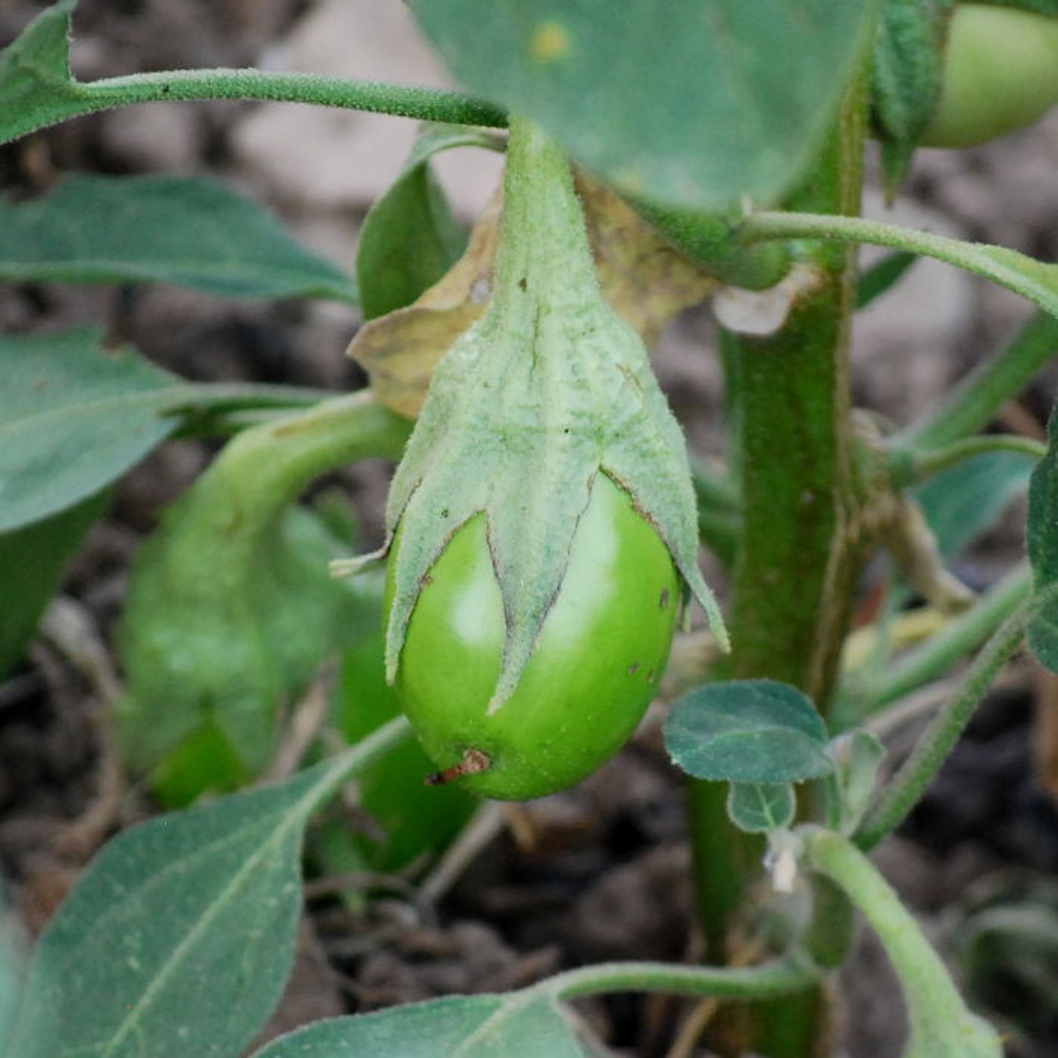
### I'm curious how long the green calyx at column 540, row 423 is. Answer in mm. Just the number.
77

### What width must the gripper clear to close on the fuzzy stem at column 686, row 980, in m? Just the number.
0.005

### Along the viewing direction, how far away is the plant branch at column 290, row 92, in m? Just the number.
0.338

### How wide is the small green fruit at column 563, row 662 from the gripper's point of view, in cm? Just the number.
4.2

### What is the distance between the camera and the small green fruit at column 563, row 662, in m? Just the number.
0.329

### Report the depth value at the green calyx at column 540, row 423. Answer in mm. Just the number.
335

